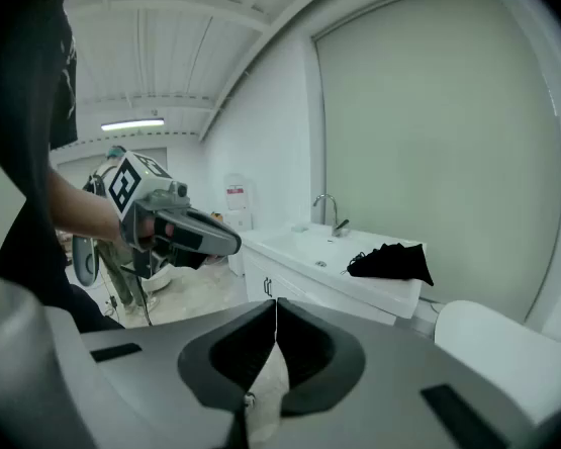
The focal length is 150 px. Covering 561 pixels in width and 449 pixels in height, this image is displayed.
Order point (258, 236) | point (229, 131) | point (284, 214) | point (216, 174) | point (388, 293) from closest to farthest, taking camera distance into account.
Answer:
point (388, 293)
point (258, 236)
point (284, 214)
point (229, 131)
point (216, 174)

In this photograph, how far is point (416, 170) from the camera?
0.64 metres

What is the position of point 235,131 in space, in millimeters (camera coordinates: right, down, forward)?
(-691, -1409, 2059)

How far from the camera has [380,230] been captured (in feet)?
2.87

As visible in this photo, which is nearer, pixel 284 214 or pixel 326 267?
pixel 326 267

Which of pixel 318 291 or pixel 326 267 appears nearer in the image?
pixel 318 291

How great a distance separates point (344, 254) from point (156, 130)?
5096 millimetres

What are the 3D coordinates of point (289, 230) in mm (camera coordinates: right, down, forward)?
(69, 42, 1150)

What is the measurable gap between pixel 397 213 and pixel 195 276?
7.469 ft

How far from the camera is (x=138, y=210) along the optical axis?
0.448ft

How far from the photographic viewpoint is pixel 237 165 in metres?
2.14

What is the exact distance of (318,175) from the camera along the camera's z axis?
43.91 inches

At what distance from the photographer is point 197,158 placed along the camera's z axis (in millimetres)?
3917

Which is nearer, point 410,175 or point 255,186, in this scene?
point 410,175

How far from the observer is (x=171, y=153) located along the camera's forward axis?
139.18 inches

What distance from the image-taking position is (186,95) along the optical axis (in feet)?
6.46

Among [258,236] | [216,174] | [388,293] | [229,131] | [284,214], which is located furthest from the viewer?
[216,174]

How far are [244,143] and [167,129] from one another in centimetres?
324.5

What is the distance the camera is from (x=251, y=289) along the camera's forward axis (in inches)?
42.74

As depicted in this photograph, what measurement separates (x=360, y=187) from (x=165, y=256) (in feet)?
3.52

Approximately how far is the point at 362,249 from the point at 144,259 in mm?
859

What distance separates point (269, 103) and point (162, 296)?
239.5 cm

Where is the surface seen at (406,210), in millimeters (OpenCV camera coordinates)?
(722, -75, 728)
